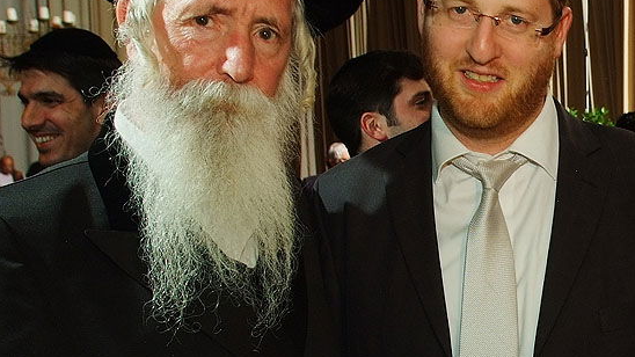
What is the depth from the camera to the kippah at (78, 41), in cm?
125.0
